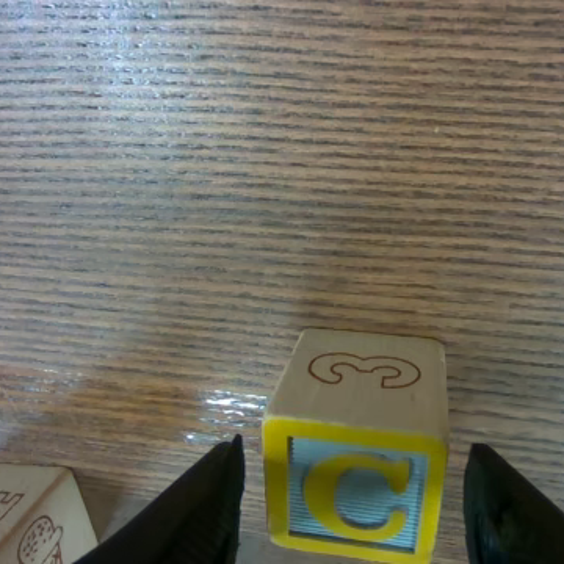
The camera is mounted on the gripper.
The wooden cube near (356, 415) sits 19mm from the gripper's fingertips.
